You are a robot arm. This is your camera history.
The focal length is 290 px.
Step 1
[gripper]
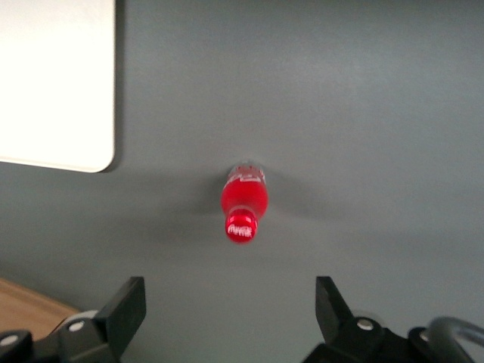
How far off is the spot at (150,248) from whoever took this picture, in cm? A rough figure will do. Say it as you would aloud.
forty-four centimetres
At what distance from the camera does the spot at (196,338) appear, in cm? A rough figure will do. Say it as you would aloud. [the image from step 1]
forty-eight centimetres
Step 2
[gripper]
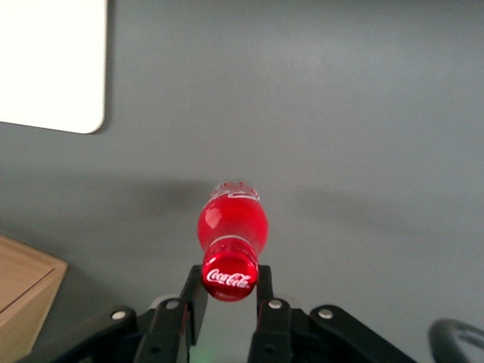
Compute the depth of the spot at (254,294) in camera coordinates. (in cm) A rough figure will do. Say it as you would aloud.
fifty-five centimetres
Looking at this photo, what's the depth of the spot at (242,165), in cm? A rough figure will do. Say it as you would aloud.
forty-nine centimetres
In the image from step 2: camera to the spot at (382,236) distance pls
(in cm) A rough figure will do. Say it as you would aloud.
fifty-four centimetres
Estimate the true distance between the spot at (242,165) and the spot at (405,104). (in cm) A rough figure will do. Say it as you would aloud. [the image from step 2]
twenty-nine centimetres
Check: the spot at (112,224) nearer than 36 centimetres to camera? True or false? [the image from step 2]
false
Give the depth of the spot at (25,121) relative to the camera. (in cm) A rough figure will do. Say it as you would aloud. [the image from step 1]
forty centimetres
